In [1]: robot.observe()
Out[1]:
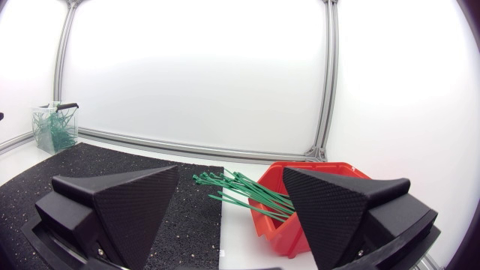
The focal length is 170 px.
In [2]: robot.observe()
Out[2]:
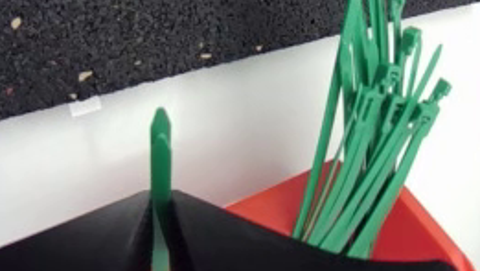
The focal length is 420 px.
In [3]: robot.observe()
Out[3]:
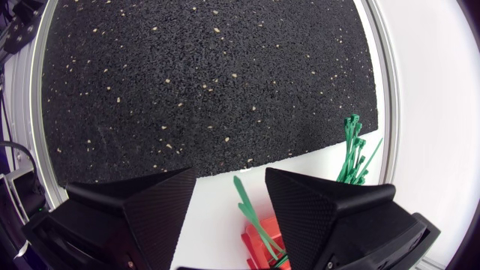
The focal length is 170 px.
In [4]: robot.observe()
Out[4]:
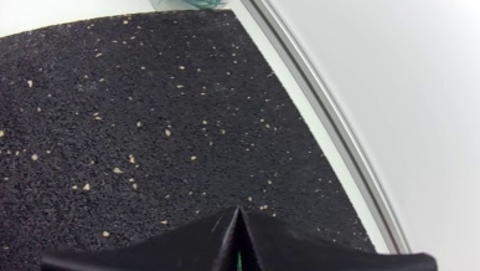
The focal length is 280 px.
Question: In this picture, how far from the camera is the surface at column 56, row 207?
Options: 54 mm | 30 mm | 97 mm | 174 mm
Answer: 174 mm

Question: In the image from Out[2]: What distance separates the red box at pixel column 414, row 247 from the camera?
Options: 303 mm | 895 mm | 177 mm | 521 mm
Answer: 177 mm

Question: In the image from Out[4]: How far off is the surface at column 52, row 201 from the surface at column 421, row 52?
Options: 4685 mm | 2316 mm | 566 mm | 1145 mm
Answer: 566 mm

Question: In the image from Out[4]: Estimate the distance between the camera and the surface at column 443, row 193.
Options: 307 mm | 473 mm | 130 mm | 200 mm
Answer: 473 mm

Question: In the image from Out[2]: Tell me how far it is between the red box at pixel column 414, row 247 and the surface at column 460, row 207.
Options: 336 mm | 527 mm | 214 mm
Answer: 214 mm

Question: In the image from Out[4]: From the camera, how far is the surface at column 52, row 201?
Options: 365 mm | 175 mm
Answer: 175 mm

